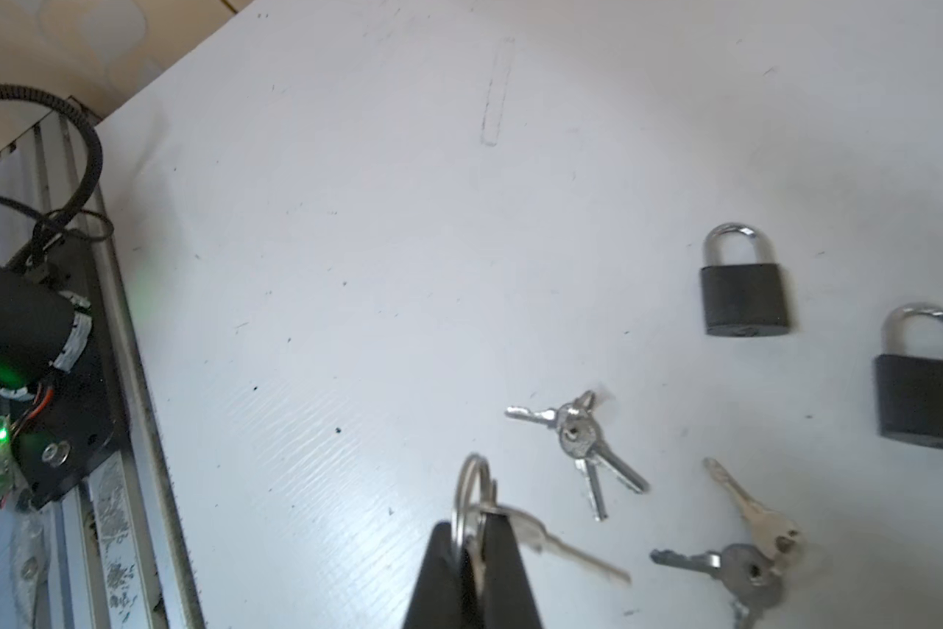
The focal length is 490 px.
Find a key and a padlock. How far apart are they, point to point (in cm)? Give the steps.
Key: at (773, 527), depth ≈ 18.3 cm
Padlock: at (935, 395), depth ≈ 17.7 cm
Gap across the image ≈ 7.2 cm
Depth gap = 18.3 - 17.7 = 0.6 cm
Total distance = sqrt(gap across the image^2 + depth gap^2) = sqrt(7.2^2 + 0.6^2) = 7.2 cm
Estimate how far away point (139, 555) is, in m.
0.26
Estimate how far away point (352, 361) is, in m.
0.27
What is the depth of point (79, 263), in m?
0.37
